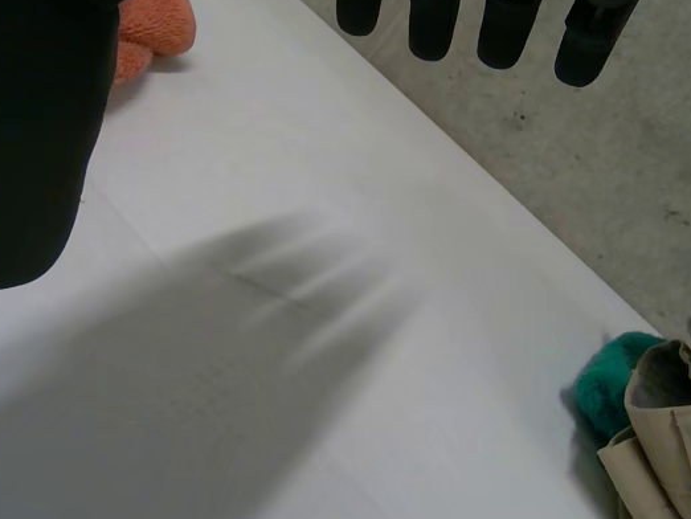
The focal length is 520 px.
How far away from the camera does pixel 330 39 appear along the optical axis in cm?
66.7

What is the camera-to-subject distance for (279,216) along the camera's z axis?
0.935 ft

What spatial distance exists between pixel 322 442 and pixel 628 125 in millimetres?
564

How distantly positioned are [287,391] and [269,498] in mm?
44

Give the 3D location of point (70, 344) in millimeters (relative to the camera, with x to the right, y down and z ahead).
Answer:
(-84, 26, 159)

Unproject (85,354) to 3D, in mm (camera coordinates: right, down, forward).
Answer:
(-80, 29, 159)

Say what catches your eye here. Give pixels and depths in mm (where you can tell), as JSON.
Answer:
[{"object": "towel", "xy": [156, 12]}, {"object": "teal cloth", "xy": [612, 384], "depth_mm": 309}]

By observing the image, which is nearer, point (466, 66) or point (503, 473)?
point (503, 473)

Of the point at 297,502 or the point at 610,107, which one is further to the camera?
the point at 610,107

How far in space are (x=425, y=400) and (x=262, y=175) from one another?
0.154 m

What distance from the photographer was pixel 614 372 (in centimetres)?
31.5

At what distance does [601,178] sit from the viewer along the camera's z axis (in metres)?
0.619

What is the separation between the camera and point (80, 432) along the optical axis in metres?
0.143

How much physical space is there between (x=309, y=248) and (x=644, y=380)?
220 mm

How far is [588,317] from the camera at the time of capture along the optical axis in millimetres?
492

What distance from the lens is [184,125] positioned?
0.956ft

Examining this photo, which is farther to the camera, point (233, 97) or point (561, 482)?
point (233, 97)

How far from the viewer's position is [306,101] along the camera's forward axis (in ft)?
1.446
